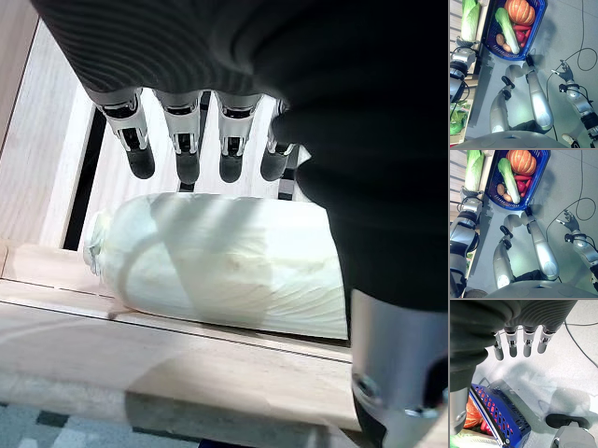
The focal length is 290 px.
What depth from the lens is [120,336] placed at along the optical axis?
0.103m

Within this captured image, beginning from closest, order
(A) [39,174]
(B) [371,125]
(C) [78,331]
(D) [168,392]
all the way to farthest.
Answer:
1. (B) [371,125]
2. (D) [168,392]
3. (C) [78,331]
4. (A) [39,174]

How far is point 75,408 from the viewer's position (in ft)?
0.210

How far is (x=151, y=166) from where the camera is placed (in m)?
0.152

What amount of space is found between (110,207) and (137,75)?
0.146m

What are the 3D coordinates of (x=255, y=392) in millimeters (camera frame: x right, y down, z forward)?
(8, 44, 76)

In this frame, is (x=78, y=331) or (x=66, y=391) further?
(x=78, y=331)

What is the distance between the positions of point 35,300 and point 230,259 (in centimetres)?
9.5

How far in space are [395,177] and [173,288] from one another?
10.0 centimetres

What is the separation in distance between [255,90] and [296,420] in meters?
0.087

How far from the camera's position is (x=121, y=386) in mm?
66

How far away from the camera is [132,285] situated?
130 millimetres

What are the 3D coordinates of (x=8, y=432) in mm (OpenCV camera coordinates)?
(-319, 308, 402)

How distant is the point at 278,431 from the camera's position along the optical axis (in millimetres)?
65

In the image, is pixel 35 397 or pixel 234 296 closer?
pixel 35 397

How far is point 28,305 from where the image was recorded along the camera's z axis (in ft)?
0.403

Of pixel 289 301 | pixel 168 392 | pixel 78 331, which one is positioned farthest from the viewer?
pixel 289 301

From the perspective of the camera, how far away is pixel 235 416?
0.065 metres

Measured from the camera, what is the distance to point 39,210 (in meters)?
0.203

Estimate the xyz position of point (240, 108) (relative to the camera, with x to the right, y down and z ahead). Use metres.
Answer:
(0.007, -0.049, 0.131)

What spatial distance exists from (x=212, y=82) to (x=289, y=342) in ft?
0.369

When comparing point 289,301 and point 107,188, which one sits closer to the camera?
point 289,301

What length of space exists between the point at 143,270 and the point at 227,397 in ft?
0.238
